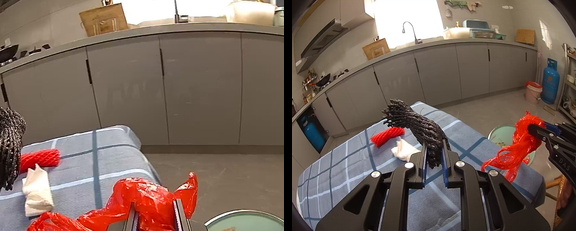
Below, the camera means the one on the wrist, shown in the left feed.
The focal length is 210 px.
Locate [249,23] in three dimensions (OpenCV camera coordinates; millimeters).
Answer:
(525, -492, 903)

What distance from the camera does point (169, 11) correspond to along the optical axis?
1432 mm

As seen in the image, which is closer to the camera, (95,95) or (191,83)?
(191,83)

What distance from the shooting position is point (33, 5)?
1.706m

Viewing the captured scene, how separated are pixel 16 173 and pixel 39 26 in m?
2.055

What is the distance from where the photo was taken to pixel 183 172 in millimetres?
1110

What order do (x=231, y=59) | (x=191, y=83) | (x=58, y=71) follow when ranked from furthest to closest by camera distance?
(x=58, y=71), (x=191, y=83), (x=231, y=59)

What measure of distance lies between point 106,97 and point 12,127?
1.052 metres

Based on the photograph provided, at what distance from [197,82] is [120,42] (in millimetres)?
473

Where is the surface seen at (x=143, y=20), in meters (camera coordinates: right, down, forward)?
(0.003, -0.766, 1.563)

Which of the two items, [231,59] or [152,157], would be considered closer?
[231,59]

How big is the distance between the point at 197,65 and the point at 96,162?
849mm

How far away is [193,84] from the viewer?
1106 mm

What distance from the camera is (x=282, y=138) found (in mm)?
1065

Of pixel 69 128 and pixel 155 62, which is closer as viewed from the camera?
pixel 155 62

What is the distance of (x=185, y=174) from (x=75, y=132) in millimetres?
780

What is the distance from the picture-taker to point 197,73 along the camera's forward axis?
107.9cm

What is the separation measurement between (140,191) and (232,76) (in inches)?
42.12

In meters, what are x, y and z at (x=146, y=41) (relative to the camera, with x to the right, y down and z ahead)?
(0.020, -0.396, 1.082)

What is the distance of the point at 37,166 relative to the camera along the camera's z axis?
0.330m

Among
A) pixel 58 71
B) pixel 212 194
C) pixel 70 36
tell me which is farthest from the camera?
pixel 70 36

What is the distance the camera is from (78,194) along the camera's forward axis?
300mm

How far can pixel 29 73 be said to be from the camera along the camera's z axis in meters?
1.322
